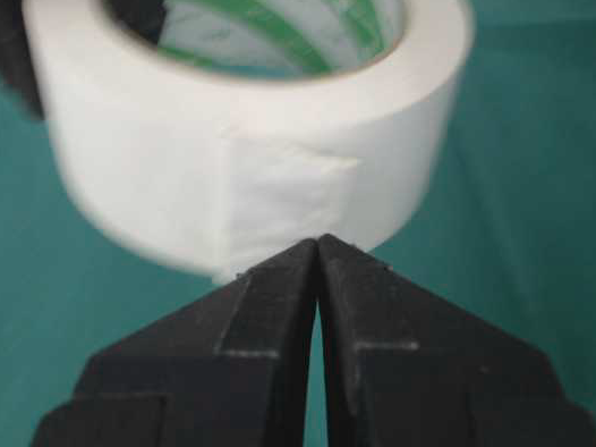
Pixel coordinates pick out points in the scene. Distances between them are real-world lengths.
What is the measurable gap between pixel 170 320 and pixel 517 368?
47mm

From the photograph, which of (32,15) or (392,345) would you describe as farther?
(32,15)

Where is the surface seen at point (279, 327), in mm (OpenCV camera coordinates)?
(-3, 14, 100)

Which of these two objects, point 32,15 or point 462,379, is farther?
point 32,15

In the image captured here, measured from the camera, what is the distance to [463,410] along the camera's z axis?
78mm

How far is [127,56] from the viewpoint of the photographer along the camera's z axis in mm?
152

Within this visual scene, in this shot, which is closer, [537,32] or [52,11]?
[52,11]

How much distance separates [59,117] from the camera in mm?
160

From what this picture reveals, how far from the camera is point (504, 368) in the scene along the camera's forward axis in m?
0.08

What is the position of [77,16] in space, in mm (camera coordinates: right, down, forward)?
(-46, -43, 155)

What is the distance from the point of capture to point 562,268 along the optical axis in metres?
0.35

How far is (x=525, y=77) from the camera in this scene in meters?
0.44

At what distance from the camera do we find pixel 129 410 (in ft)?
0.26

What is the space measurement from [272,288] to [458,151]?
0.30m

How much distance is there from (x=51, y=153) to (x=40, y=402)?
0.14m

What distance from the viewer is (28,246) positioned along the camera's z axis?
34.7 cm

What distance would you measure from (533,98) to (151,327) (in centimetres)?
37.6
